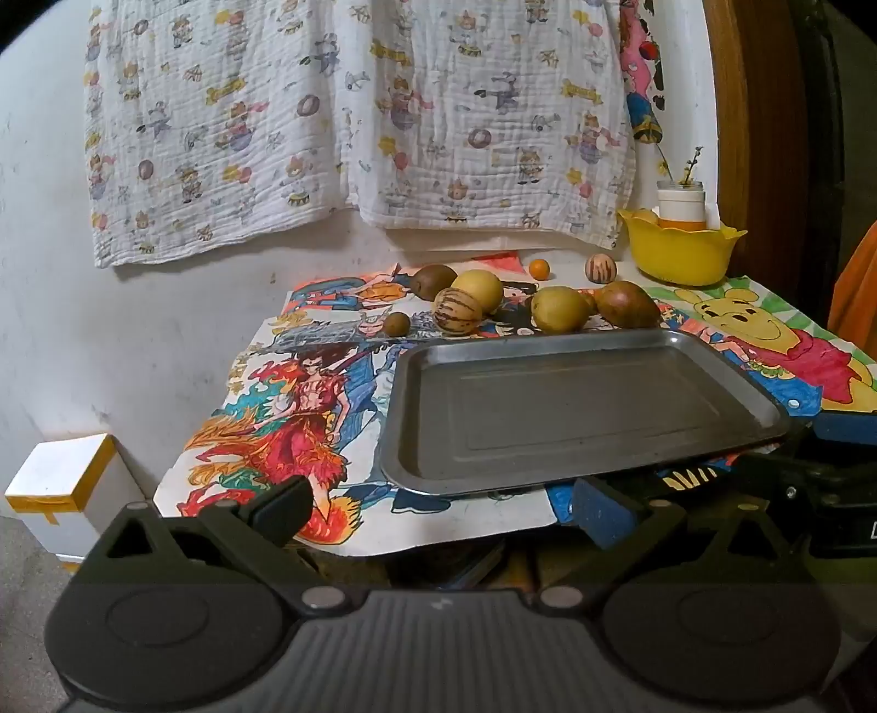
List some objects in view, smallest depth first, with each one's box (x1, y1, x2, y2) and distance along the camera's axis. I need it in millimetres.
gray metal tray: [378, 329, 790, 495]; 306 mm
yellow round fruit: [531, 286, 592, 334]; 395 mm
brown round fruit: [595, 280, 662, 329]; 410 mm
striped pepino melon: [432, 287, 483, 336]; 414 mm
brown round fruit: [383, 312, 411, 337]; 438 mm
yellow round fruit: [451, 269, 503, 314]; 466 mm
yellow plastic bowl: [619, 210, 747, 287]; 514 mm
brown round fruit: [411, 264, 457, 302]; 515 mm
brown round fruit: [584, 253, 617, 285]; 561 mm
small orange fruit: [528, 259, 550, 281]; 593 mm

